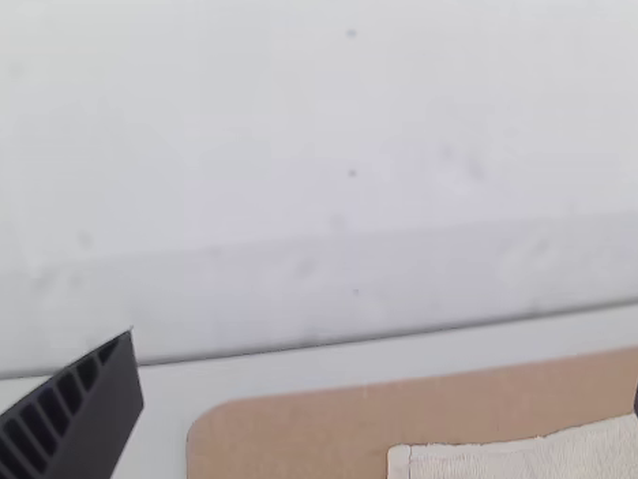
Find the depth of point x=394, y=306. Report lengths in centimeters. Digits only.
81.8
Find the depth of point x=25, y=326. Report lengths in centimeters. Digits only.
78.0
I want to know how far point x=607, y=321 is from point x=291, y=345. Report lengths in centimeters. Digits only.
40.0
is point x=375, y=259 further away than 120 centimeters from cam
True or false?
false
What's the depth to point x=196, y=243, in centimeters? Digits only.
75.1
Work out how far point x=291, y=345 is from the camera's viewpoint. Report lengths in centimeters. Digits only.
83.0
